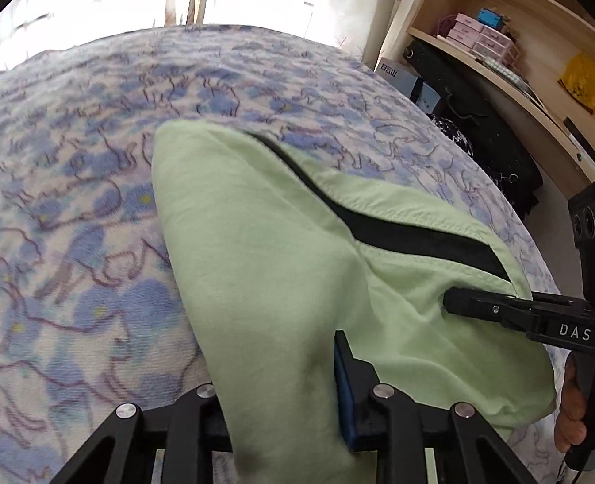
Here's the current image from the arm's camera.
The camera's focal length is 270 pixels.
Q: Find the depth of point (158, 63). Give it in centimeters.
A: The depth is 39.9 cm.
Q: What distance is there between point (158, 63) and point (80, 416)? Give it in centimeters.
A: 56.5 cm
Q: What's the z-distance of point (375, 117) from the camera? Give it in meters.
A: Around 0.490 m.
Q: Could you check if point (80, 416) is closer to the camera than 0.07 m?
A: no
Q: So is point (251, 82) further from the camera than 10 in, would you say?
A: yes
